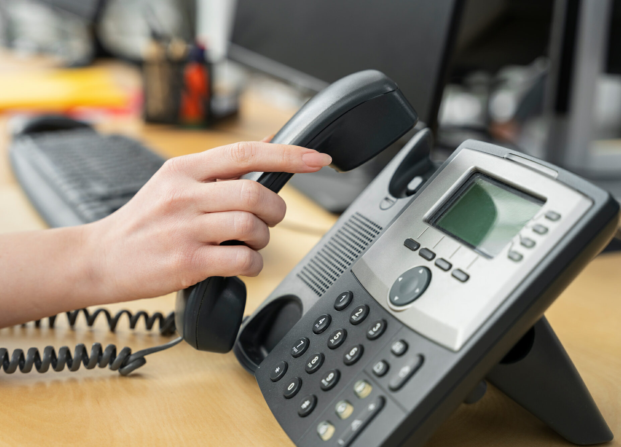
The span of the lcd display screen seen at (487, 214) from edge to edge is 6cm.
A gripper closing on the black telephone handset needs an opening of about 5cm.
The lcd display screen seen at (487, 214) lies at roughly 49cm from the camera.
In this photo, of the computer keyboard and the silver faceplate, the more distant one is the computer keyboard.
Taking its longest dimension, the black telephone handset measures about 21cm.
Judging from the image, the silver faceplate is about 12cm long.
